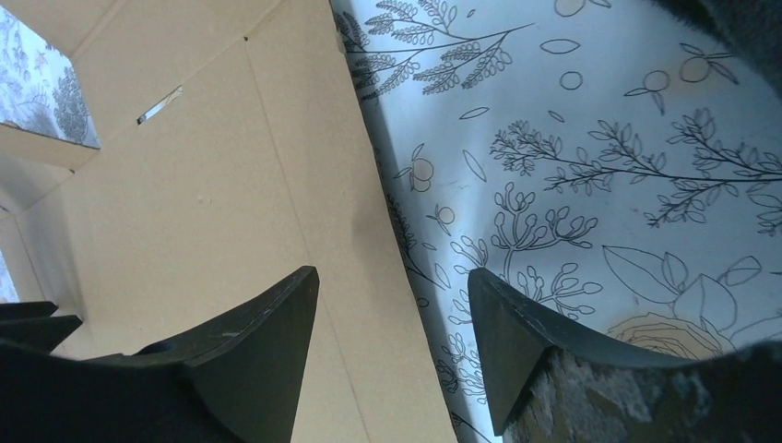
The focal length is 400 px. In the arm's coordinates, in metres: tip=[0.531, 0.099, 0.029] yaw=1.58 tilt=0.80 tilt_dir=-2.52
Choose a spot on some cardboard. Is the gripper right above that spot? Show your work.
Cardboard: at (223, 194)
Going straight down, the gripper lands at: (422, 257)
Offset right in the image ≈ -0.128 m
Offset up in the image ≈ 0.017 m
Image right, in the arm's axes = (cos(yaw), sin(yaw)) = (cos(1.58), sin(1.58)) = (-0.009, 1.000)
Image up, in the arm's axes = (-sin(yaw), cos(yaw)) = (-1.000, -0.009)
Move = offset right × image right + offset up × image up = -0.128 × (-0.009, 1.000) + 0.017 × (-1.000, -0.009) = (-0.016, -0.128) m
New position = tip + move = (0.531, 0.099) + (-0.016, -0.128) = (0.515, -0.029) m
Distance to move = √((-0.016)² + (-0.128)²) = 0.129 m
Lined up (within 0.02 m)? 0.129 ≥ 0.02, so no
